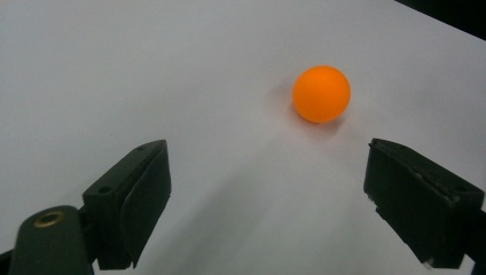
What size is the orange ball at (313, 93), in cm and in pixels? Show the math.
True size ~ 3.8 cm
Edges: (292, 93), (350, 93)
Size in the image = 350 - 292 = 58 px
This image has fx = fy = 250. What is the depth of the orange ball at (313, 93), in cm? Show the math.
Depth = focal length * true size / size in the image = 250 * 3.8 / 58 = 16.4 cm
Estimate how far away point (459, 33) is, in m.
0.317
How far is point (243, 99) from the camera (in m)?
0.191
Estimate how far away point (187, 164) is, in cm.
15.2
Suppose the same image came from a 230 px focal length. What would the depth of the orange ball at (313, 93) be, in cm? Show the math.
Depth = focal length * true size / size in the image = 230 * 3.8 / 58 = 15.1 cm
